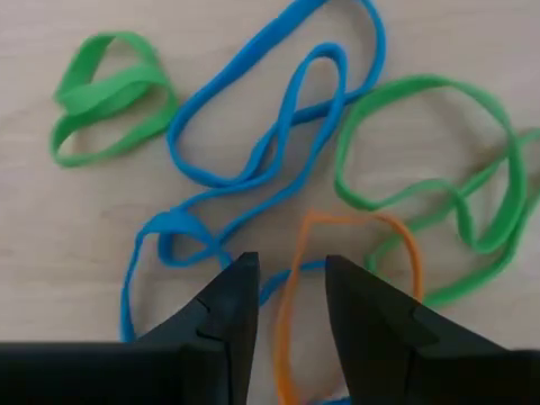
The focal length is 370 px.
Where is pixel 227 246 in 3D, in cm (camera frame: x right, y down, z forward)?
(-1.3, 1.4, 11.2)

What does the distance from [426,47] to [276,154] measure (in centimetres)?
5.5

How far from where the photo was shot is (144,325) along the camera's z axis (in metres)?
0.115

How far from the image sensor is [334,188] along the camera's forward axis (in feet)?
0.355

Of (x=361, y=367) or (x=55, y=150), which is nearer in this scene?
(x=361, y=367)

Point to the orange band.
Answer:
(294, 315)

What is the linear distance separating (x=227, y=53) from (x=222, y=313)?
7.6 cm

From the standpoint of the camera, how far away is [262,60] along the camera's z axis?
10.6 centimetres

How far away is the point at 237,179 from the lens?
10.7 centimetres

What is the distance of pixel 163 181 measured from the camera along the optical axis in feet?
0.363

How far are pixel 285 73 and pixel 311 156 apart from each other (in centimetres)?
2.6

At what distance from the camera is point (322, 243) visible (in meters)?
0.111

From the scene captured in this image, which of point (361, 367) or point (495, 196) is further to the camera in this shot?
point (495, 196)

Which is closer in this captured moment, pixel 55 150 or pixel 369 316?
pixel 369 316

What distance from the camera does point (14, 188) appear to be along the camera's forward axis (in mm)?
111

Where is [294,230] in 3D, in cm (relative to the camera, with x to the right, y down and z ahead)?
(0.7, 0.8, 11.2)

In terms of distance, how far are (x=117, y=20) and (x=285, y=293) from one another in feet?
0.317

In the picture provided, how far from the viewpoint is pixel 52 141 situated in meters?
0.104
